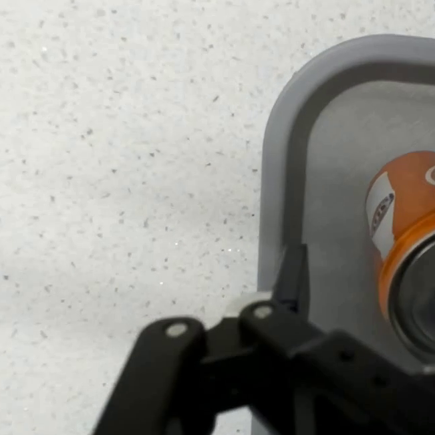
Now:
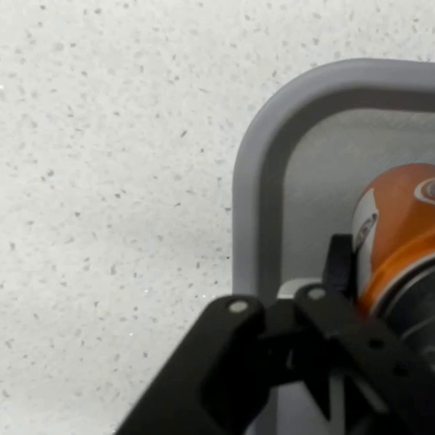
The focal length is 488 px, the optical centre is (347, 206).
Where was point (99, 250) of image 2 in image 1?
[134, 205]
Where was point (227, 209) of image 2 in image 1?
[254, 170]
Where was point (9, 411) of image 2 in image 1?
[47, 350]
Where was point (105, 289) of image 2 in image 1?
[138, 241]
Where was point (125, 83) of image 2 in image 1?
[162, 49]
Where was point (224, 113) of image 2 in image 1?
[254, 80]
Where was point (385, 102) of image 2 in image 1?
[405, 76]
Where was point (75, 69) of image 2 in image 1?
[115, 34]
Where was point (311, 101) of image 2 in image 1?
[337, 73]
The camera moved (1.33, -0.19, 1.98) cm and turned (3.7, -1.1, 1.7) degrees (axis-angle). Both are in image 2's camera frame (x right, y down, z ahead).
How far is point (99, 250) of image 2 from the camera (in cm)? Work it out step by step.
Same point in image 1: (134, 205)
Lens distortion: small
Corrected for the turn = (134, 205) rotated by (-3.7, 1.1, -1.7) degrees = (145, 243)
Shift in x = 145 − 99 = 46 px
Pixels from centre = 145 − 347 = -202 px
Depth = (focal length × move right − pixels from centre × move ahead) / shift = (488 × 1.33 − (-202) × 1.98) / 46 = (649.04 − (-399.96)) / 46 = 1049 / 46 = 22.8 cm
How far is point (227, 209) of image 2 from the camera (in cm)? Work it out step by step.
Same point in image 1: (254, 170)
Lens distortion: small
Corrected for the turn = (254, 170) rotated by (-3.7, 1.1, -1.7) degrees = (263, 204)
Shift in x = 263 − 227 = 36 px
Pixels from centre = 263 − 347 = -84 px
Depth = (focal length × move right − pixels from centre × move ahead) / shift = (488 × 1.33 − (-84) × 1.98) / 36 = (649.04 − (-166.32)) / 36 = 815.36 / 36 = 22.6 cm
